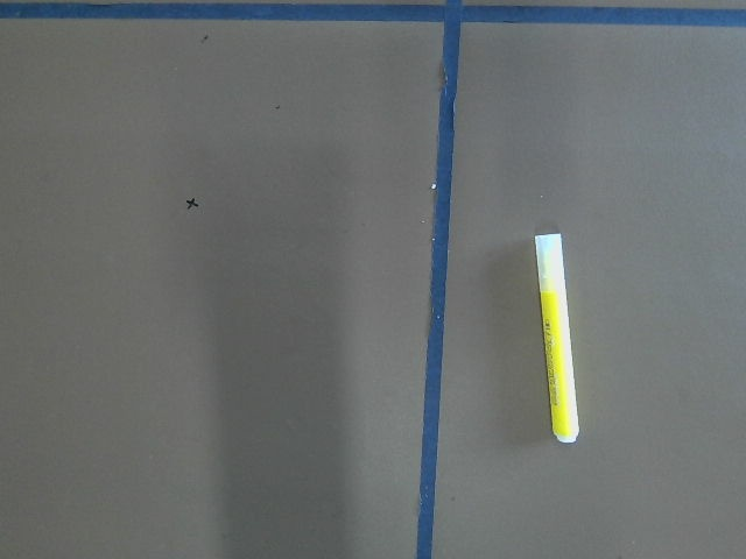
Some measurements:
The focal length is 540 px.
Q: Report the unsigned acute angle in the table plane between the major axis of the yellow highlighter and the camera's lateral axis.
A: roughly 84 degrees
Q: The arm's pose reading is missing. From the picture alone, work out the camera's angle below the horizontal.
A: roughly 84 degrees
